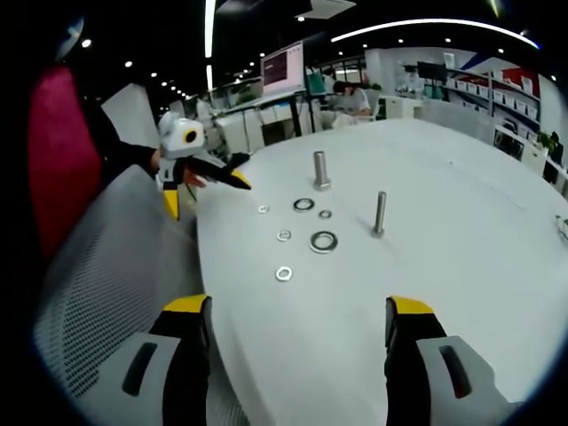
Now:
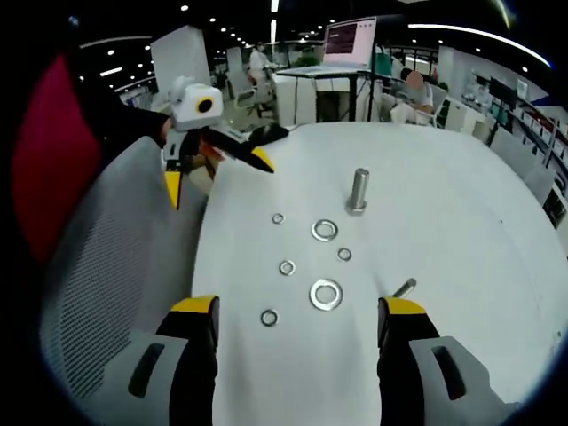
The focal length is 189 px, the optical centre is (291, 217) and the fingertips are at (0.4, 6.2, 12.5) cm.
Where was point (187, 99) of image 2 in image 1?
[176, 131]
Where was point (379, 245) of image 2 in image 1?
[350, 201]
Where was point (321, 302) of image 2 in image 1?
[321, 248]
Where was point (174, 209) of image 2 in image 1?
[174, 220]
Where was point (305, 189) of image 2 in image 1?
[278, 186]
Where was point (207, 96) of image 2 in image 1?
[192, 128]
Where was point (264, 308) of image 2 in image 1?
[276, 268]
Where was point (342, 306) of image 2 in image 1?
[339, 245]
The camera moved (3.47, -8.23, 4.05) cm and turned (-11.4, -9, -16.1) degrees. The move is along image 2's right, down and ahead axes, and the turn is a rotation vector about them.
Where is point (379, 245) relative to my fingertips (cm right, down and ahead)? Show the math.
Same point in image 1: (350, 201)
Lens distortion: small
Without the rotation = (350, 201) rotated by (11.4, 9, 16.1) degrees = (395, 183)
Shift in y = 183 - 245 = -62 px
Pixels from centre = 183 - 217 = -34 px
Depth = (focal length * move down - pixels from centre * move ahead) / shift = (189 * (-8.23) - (-34) * 4.05) / (-62) = (-1555.47 - (-137.7)) / (-62) = -1417.77 / (-62) = 22.9 cm
Right of the camera ~ 11.7 cm
Down from the camera ~ 3.8 cm
Offset = (right, down, depth) - fingertips = (11.7, 3.8, 22.9) - (0.4, 6.2, 12.5) = (11.3, -2.4, 10.4) cm
Between the fingers? no
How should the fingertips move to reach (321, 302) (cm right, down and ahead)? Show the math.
Same point in image 1: (321, 248)
Lens distortion: too large to triangulate
Depth by eye ~ 18.2 cm
Right of the camera ~ 3.2 cm
Down from the camera ~ 9.0 cm
Offset = (right, down, depth) - fingertips = (3.2, 9.0, 18.2) - (0.4, 6.2, 12.5) = (2.8, 2.8, 5.7) cm
Between the fingers? no
